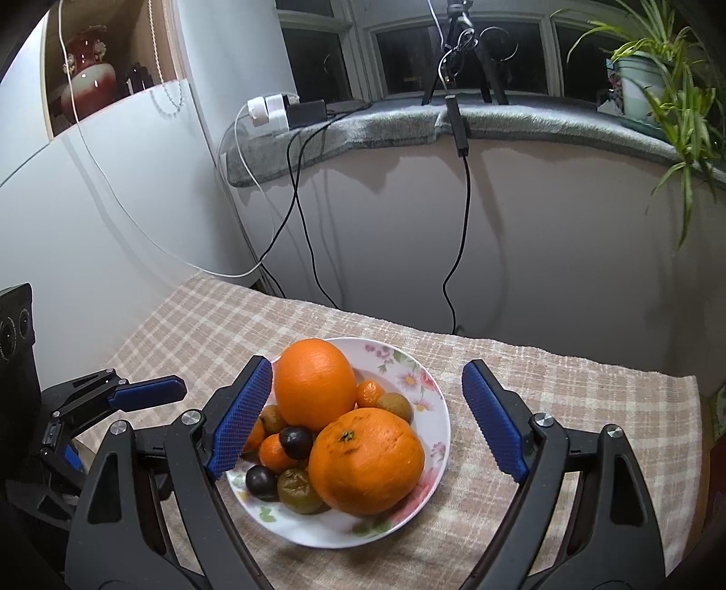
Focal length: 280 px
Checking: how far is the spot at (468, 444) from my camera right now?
18.3 centimetres or so.
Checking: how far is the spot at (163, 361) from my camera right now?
31.8 centimetres or so.
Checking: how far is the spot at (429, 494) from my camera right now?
13.3 centimetres or so.
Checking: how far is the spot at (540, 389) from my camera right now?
20.0 centimetres or so.
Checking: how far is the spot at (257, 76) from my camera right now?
50.1 centimetres or so.
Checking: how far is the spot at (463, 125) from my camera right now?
24.5 centimetres or so.
